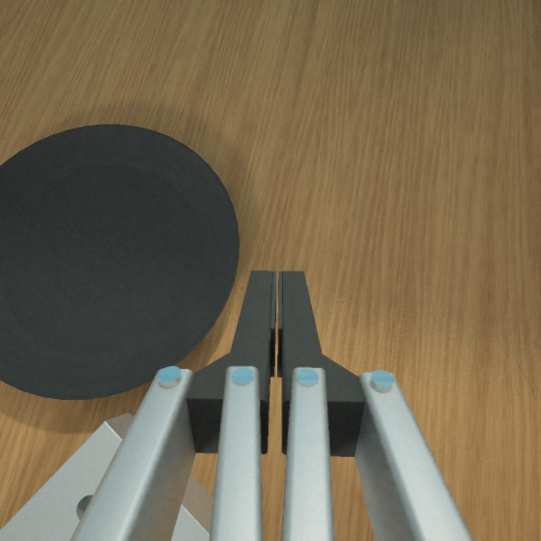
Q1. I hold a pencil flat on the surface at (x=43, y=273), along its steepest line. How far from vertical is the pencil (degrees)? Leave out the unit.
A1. 90

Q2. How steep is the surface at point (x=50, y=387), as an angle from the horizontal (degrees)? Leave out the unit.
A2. 32

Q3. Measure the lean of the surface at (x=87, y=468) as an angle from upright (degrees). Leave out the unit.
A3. 90

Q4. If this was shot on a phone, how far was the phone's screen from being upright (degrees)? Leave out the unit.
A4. 75

